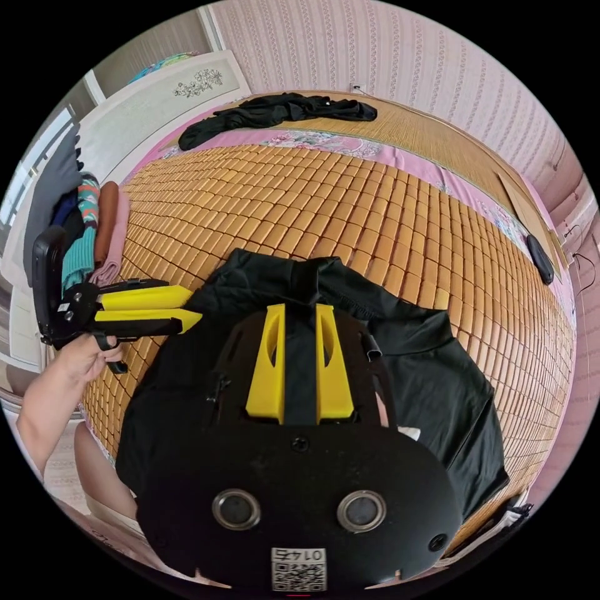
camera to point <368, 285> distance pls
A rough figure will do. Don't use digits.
nine inches
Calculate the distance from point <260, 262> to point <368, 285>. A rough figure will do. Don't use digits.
six inches
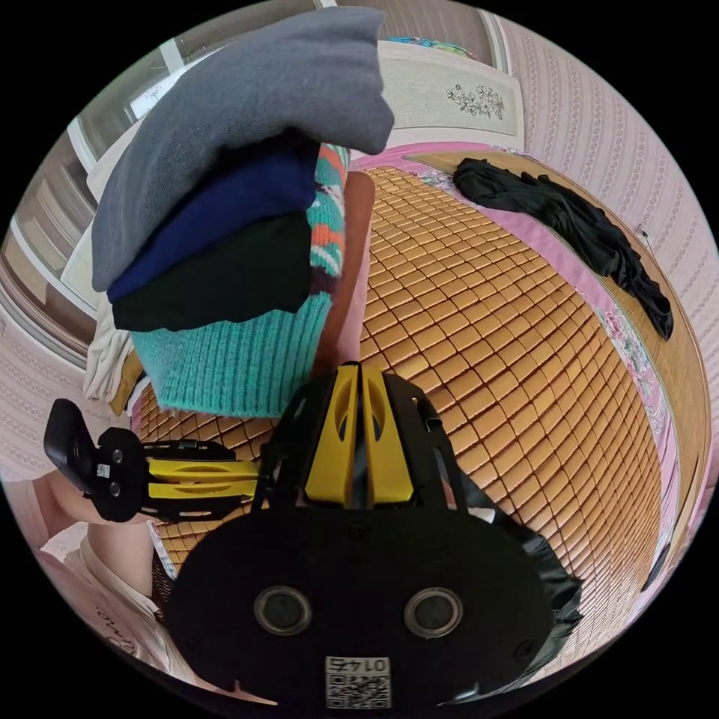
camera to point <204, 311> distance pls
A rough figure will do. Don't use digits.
four inches
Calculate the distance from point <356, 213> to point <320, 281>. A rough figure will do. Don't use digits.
five inches
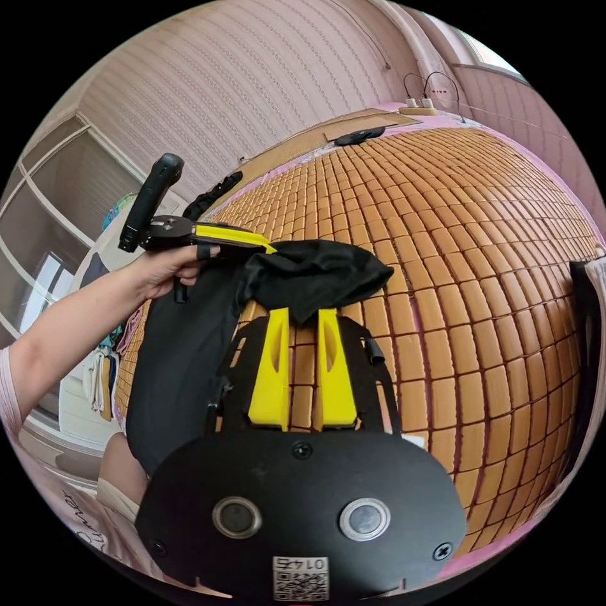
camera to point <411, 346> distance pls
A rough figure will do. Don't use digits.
five inches
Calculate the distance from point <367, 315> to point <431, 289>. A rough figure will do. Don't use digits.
three inches
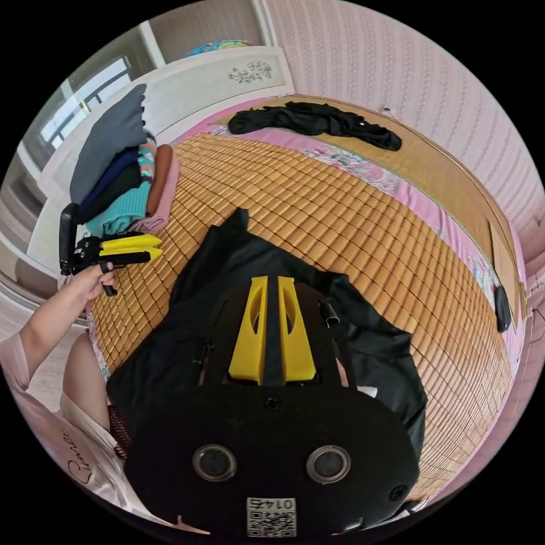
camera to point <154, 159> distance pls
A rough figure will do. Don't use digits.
eleven inches
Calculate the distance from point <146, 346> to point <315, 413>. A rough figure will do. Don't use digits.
fifteen inches
